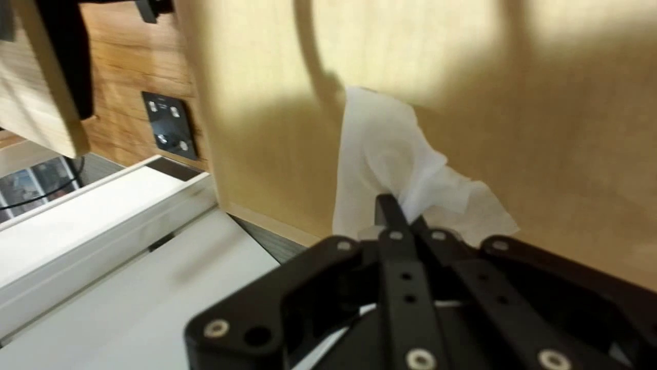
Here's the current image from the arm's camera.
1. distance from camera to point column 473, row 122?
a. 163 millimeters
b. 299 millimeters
a
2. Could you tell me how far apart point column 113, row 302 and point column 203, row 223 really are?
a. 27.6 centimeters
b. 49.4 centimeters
b
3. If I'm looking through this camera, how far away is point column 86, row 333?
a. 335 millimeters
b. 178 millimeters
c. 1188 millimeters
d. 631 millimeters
c
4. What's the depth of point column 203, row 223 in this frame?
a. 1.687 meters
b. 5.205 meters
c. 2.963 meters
a
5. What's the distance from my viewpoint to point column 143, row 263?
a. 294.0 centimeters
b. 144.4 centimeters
b
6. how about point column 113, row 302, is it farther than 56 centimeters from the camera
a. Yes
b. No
a
